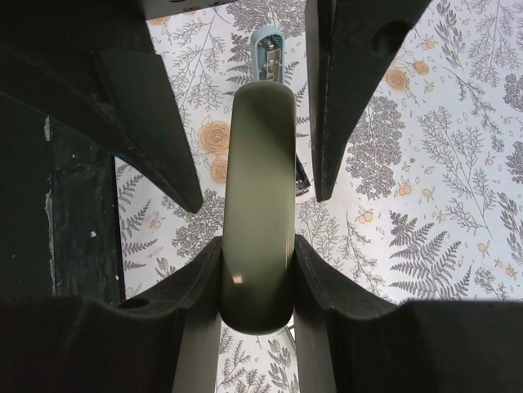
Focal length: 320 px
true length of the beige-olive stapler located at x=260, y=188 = 0.101 m
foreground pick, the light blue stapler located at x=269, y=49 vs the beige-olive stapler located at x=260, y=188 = the beige-olive stapler
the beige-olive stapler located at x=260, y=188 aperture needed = 0.027 m
